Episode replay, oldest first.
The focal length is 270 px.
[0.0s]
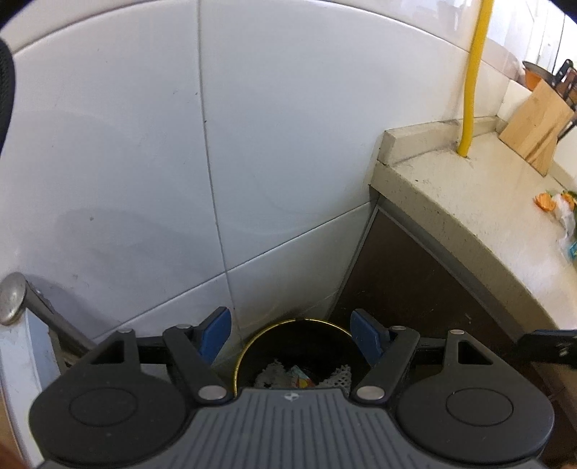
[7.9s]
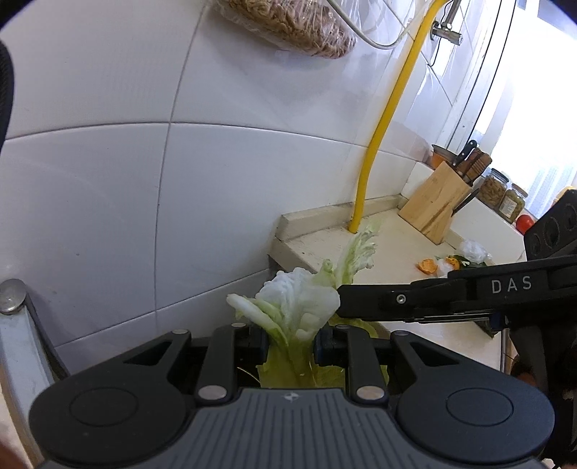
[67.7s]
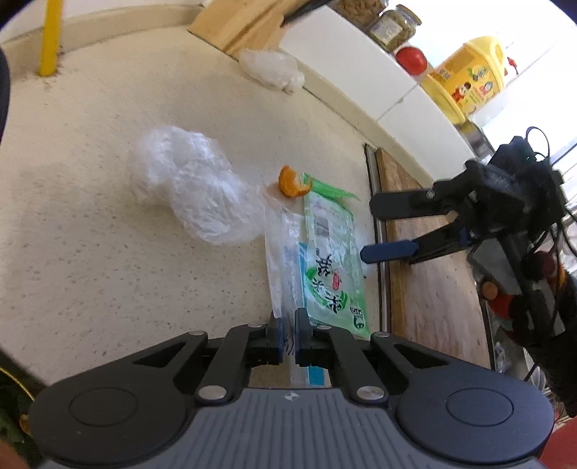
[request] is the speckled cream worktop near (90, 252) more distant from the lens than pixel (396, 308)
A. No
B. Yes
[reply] A
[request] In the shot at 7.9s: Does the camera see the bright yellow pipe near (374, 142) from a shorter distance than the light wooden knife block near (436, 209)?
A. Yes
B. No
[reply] A
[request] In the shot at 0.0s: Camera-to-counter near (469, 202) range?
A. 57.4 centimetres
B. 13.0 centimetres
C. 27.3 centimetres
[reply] C
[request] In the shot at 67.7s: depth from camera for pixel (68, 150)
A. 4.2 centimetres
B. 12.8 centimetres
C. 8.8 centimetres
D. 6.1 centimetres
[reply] B
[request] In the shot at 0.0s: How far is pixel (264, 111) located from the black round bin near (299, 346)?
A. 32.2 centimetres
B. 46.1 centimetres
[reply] B
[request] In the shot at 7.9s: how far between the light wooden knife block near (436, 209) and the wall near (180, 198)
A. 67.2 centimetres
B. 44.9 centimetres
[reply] A
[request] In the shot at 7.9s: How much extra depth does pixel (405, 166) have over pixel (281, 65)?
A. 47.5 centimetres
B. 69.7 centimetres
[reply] A
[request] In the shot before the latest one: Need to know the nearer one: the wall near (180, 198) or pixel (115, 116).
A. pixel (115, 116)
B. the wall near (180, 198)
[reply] A
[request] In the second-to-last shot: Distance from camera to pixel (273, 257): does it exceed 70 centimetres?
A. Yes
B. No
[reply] B
